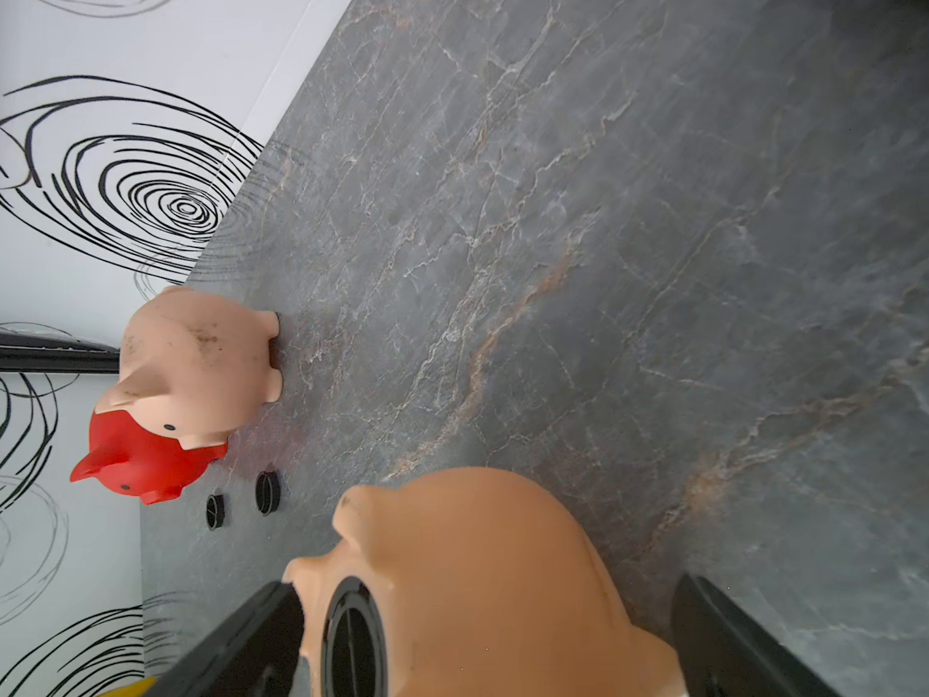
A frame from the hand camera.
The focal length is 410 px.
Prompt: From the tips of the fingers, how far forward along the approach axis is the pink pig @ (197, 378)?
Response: Around 20.1 cm to go.

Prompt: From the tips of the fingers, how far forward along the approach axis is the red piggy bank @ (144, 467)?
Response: Around 23.4 cm to go.

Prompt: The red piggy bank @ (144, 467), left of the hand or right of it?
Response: For the red piggy bank @ (144, 467), it's left.

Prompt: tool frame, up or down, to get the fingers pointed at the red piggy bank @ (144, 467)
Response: It's down.

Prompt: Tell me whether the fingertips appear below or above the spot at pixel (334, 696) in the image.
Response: In the image, the fingertips are above the spot at pixel (334, 696).

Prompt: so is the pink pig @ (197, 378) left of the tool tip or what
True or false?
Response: true

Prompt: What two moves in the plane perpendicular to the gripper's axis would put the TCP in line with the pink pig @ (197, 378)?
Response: Move the gripper 21.7 cm to the left and 5.4 cm down.

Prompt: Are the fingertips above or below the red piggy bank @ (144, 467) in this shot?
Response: The fingertips appear below the red piggy bank @ (144, 467) in the shot.

